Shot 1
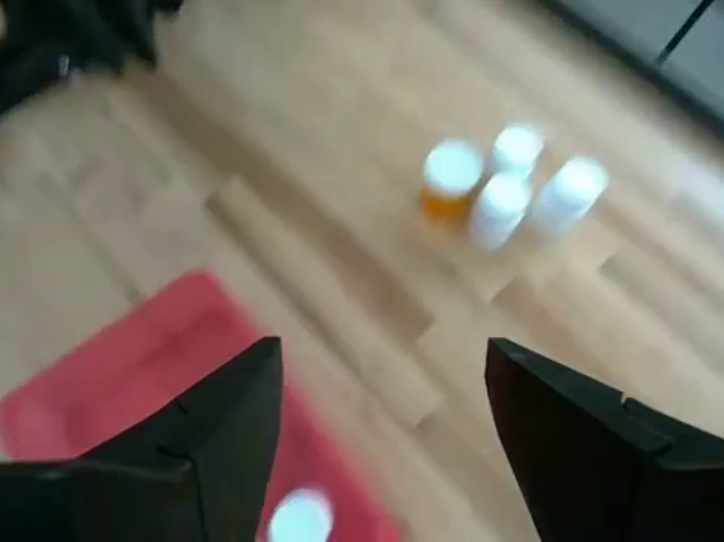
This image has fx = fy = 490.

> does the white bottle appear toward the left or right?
right
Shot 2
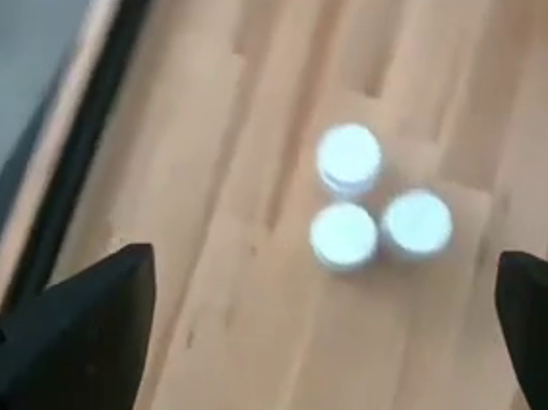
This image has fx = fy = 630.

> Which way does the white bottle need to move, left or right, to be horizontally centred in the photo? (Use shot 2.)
left
